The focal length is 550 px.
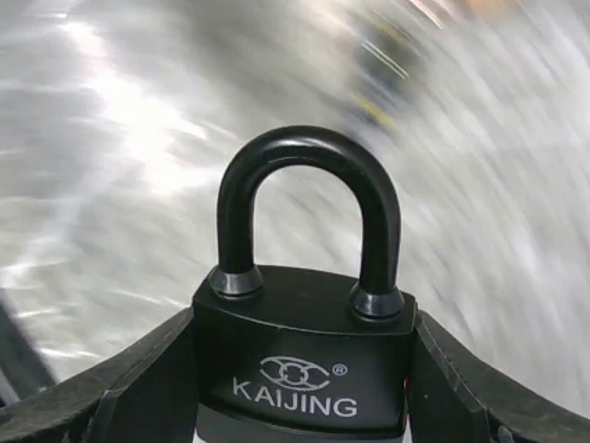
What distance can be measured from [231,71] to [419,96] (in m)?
0.093

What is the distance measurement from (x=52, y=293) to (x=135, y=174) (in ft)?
0.256

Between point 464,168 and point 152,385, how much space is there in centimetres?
20.7

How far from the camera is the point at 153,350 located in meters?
0.110

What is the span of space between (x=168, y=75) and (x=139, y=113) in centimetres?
2.4

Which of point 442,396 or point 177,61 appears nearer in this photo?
point 442,396

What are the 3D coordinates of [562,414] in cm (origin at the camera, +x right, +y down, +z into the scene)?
(3.9, 2.8, 7.5)

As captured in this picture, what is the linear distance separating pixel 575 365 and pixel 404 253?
4.18 inches

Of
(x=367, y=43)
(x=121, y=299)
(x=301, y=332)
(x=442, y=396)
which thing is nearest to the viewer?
(x=442, y=396)

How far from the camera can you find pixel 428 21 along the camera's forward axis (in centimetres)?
26.3

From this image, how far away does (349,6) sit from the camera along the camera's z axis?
0.873 feet

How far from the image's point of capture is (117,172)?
282mm

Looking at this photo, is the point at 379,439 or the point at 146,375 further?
the point at 379,439

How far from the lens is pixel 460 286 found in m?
0.271

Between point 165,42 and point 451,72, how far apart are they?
14.0 centimetres

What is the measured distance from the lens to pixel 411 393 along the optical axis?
0.123 metres

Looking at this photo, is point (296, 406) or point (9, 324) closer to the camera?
point (296, 406)

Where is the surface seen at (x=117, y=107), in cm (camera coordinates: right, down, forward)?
(-8.8, -5.6, 28.0)

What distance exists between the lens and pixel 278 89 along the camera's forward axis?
0.272 meters

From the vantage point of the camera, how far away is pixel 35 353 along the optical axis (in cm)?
29.5

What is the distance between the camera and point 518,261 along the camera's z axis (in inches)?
10.53

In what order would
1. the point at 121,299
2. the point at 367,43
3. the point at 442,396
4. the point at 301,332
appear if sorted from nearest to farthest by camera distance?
1. the point at 442,396
2. the point at 301,332
3. the point at 367,43
4. the point at 121,299

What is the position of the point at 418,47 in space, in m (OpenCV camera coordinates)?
(0.059, -0.083, 0.264)
